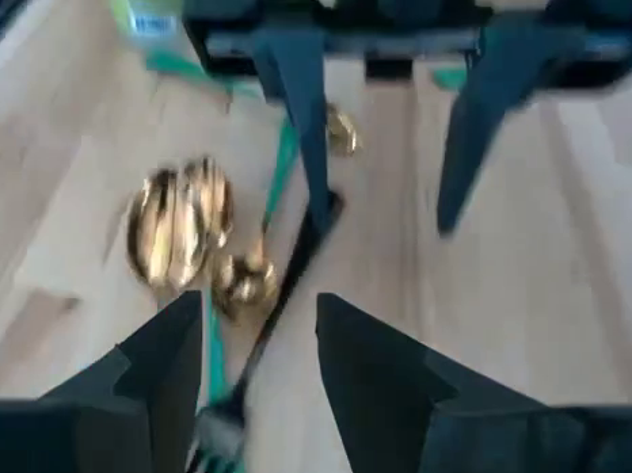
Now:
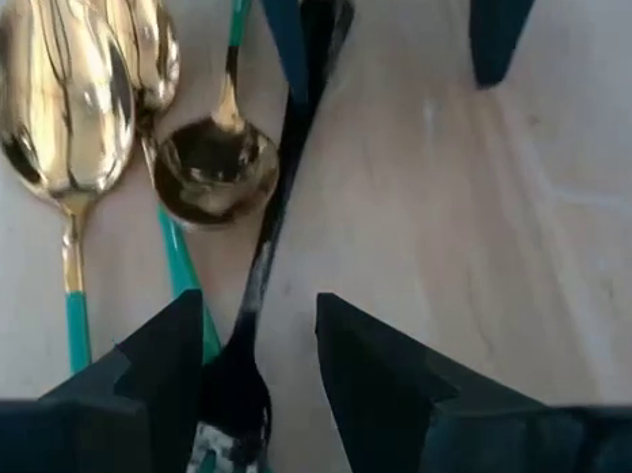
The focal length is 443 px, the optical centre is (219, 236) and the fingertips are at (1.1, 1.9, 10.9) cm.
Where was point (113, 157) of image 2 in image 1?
[191, 268]
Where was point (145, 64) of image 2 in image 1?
[214, 223]
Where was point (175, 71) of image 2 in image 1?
[230, 228]
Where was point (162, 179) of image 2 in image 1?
[214, 290]
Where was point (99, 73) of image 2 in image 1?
[192, 228]
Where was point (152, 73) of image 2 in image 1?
[217, 228]
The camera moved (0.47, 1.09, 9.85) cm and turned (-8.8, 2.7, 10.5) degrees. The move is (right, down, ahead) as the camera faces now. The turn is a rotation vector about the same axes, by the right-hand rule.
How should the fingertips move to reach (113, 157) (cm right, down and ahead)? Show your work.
Same point in image 1: (191, 268)
Lens distortion: small
With the camera's turn undone = (191, 268) rotated by (8.8, -2.7, -10.5) degrees = (170, 207)
Shift in x = 170 − 113 = 57 px
Pixels from centre = 170 − 219 = -49 px
Depth = (focal length × move right − pixels from centre × move ahead) ÷ shift = (443 × 0.47 − (-49) × 9.85) ÷ 57 = (208.21 − (-482.65)) ÷ 57 = 690.86 ÷ 57 = 12.1 cm
Right of the camera = (x − centre x) × depth ÷ focal length = (113 − 219) × 12.1 ÷ 443 = -2.9 cm
Down from the camera = (y − centre y) × depth ÷ focal length = (157 − 236) × 12.1 ÷ 443 = -2.2 cm
From the fingertips = (right, down, depth) − fingertips = (-2.9, -2.2, 12.1) − (1.1, 1.9, 10.9) = (-4.0, -4.1, 1.2) cm
Between the fingers? no
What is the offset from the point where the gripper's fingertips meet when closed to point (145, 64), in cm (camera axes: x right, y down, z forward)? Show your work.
Same point in image 1: (214, 223)
Lens distortion: small
With the camera's turn undone = (214, 223) rotated by (8.8, -2.7, -10.5) degrees = (184, 157)
Shift in y = 157 − 64 = 93 px
Pixels from centre = 157 − 236 = -79 px
Depth = (focal length × move down − pixels from centre × move ahead) ÷ shift = (443 × 1.09 − (-79) × 9.85) ÷ 93 = (482.87 − (-778.15)) ÷ 93 = 1261.02 ÷ 93 = 13.6 cm
Right of the camera = (x − centre x) × depth ÷ focal length = (145 − 219) × 13.6 ÷ 443 = -2.3 cm
Down from the camera = (y − centre y) × depth ÷ focal length = (64 − 236) × 13.6 ÷ 443 = -5.3 cm
From the fingertips = (right, down, depth) − fingertips = (-2.3, -5.3, 13.6) − (1.1, 1.9, 10.9) = (-3.4, -7.2, 2.7) cm
Between the fingers? no
